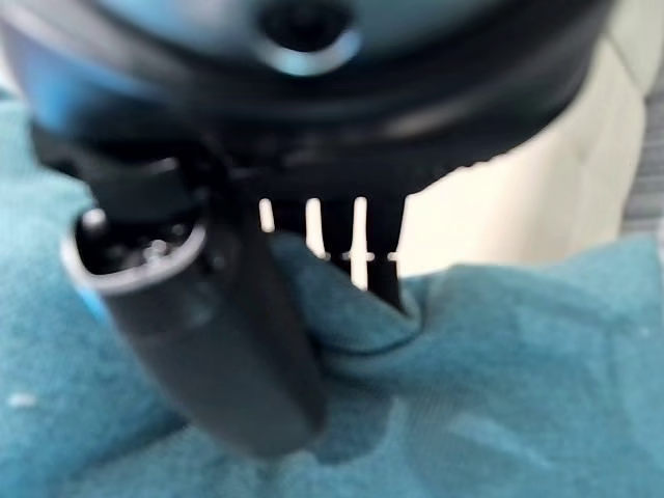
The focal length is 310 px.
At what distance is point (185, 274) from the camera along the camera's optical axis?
6.1cm

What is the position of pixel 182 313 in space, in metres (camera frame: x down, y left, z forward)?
(0.011, 0.031, 0.065)

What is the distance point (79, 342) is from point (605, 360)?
6.12 inches

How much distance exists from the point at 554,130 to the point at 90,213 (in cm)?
54.5

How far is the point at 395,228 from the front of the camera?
0.106 meters

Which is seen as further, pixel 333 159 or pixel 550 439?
pixel 550 439

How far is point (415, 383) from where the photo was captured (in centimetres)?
11.0

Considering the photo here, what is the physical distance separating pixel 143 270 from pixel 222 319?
1.8cm

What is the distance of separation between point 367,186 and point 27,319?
0.093m

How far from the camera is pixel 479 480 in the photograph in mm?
105

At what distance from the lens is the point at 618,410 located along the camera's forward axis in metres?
0.094

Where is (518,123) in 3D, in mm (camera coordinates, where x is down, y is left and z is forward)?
(-26, -36, 60)

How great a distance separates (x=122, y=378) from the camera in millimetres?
86

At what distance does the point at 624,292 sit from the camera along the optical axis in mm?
102

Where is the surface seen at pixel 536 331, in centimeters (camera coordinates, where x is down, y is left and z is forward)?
(2.4, -6.8, 10.3)

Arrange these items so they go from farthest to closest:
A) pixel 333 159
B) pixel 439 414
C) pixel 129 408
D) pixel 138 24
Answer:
pixel 439 414 → pixel 129 408 → pixel 333 159 → pixel 138 24

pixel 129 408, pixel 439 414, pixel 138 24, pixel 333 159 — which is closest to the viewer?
pixel 138 24

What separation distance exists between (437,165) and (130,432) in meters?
0.109

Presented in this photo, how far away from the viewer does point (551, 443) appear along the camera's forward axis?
4.12 inches

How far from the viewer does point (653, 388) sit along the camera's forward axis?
92mm

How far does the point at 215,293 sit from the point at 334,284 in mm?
39

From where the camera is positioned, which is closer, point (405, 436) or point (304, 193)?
point (304, 193)

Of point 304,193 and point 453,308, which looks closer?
point 304,193
